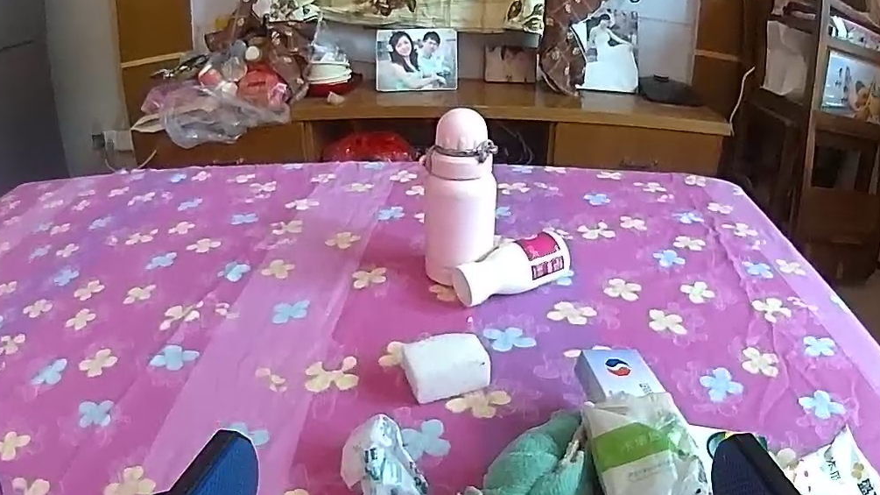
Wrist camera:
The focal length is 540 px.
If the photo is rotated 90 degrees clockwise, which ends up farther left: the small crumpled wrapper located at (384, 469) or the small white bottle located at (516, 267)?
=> the small crumpled wrapper
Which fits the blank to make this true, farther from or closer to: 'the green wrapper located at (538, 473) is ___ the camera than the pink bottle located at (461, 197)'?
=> closer to
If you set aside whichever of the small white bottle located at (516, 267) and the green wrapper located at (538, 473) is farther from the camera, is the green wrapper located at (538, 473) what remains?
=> yes
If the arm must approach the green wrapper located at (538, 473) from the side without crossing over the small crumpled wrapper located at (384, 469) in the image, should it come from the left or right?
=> right
